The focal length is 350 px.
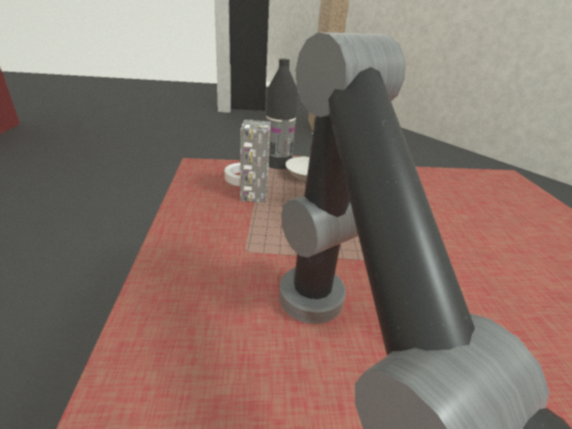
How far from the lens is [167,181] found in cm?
236.7

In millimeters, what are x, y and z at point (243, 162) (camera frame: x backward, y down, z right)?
(-838, -127, -103)

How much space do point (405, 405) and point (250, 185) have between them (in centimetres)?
70.6

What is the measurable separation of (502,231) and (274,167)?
0.64 metres

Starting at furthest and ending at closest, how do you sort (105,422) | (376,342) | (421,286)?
(376,342), (105,422), (421,286)

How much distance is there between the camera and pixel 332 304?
1.853 ft

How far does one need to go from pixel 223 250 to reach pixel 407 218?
503 millimetres

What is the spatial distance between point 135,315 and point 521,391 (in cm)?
52.6

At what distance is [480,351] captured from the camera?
0.745 ft

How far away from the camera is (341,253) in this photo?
0.74 metres

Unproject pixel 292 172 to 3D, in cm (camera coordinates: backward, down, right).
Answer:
(-99.3, -12.0, 1.9)

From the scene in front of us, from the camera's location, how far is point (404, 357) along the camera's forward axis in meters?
0.23

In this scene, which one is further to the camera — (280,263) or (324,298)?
(280,263)

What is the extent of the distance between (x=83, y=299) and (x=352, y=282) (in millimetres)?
1257

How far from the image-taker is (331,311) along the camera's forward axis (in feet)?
1.84

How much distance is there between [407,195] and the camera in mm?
289

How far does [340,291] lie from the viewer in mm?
591

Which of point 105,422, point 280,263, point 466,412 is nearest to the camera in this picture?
point 466,412

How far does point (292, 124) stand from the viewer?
1023 mm

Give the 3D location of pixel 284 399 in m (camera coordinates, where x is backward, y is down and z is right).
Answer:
(-0.460, 0.247, -0.002)

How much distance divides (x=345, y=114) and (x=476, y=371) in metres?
0.25

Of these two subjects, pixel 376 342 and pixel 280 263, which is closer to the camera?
pixel 376 342
